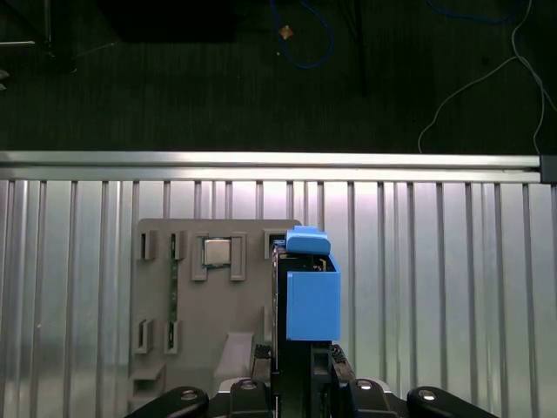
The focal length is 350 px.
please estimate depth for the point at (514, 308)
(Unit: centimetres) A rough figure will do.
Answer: 45
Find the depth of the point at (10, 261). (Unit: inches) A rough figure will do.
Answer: 17
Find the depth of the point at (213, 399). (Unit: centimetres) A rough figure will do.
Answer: 11
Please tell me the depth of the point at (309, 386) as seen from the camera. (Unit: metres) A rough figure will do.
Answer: 0.13
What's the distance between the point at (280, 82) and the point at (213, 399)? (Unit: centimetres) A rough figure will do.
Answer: 129
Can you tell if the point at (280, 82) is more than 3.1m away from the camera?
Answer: no
